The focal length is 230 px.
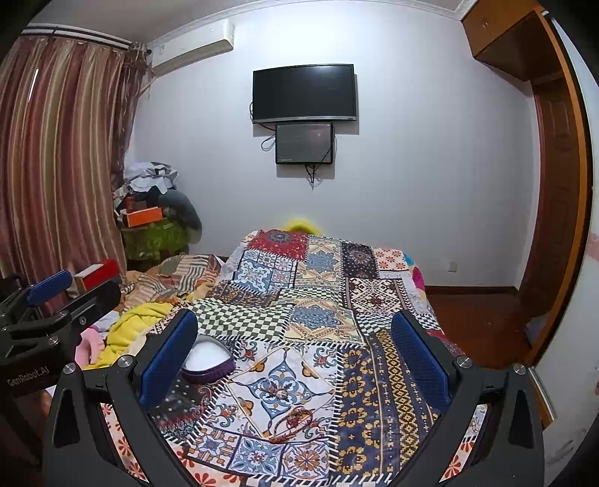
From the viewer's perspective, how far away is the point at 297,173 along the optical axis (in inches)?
62.88

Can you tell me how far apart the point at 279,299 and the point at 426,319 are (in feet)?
1.470

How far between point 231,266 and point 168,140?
5.195 feet

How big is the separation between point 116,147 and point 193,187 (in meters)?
0.939

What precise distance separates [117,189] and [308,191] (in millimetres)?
1766

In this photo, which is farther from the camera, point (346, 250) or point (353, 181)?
point (353, 181)

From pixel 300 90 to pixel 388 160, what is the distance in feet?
2.576

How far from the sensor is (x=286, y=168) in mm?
1599

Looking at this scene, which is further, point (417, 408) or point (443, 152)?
point (443, 152)

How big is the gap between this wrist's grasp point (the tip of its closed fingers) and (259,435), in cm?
26.7

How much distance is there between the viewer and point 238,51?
1338mm

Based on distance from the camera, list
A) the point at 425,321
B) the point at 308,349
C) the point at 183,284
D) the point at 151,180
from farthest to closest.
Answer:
the point at 151,180
the point at 183,284
the point at 425,321
the point at 308,349

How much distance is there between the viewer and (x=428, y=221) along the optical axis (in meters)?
1.494

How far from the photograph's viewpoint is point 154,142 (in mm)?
1722

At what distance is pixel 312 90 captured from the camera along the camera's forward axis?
1.314 metres

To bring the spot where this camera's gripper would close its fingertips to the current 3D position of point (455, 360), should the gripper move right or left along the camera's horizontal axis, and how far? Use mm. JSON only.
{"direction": "right", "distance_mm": 62}

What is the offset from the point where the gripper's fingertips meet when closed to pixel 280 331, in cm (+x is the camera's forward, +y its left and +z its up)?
(33.0, 2.5, -13.7)

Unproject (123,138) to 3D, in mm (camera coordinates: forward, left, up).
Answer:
(1592, 1609, 1039)

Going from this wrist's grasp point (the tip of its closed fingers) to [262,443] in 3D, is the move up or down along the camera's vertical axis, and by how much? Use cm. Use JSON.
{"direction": "down", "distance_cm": 23.8}

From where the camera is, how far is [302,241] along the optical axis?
1004mm

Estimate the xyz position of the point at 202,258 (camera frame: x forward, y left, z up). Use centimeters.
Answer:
(124.9, 50.6, -6.1)

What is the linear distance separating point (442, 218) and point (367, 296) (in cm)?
119.7

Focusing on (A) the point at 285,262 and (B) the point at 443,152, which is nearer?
(A) the point at 285,262

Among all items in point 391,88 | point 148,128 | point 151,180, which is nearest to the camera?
point 391,88

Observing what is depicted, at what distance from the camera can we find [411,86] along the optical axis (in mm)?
1193

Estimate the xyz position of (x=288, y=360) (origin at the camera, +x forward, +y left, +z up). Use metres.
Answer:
(0.385, 0.005, -0.205)

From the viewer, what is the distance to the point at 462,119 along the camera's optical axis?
1.169 m
